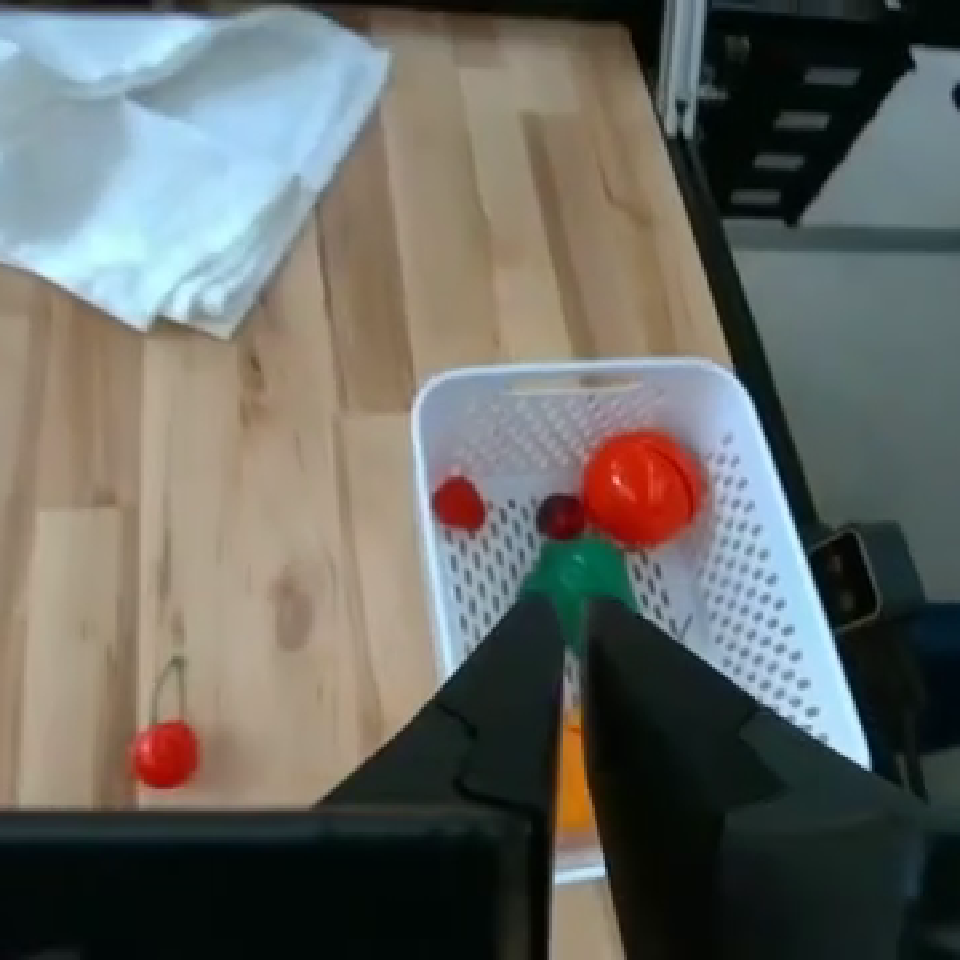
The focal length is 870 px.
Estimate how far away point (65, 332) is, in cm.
42.1
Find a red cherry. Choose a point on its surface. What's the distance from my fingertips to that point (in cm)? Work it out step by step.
Where the fingertips would meet: pixel (585, 639), depth ≈ 11.0 cm
Red cherry: pixel (164, 745), depth ≈ 33.3 cm
Forward = object depth - fingertip depth = 33.3 - 11.0 = 22.3 cm
Right of the fingertips ≈ -14.2 cm
Down from the fingertips ≈ 8.0 cm
Straight-line distance = √(forward² + right² + down²) = √(22.3² + (-14.2)² + 8.0²) = 27.6 cm
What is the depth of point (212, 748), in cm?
35.4
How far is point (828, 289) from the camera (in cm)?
165.2
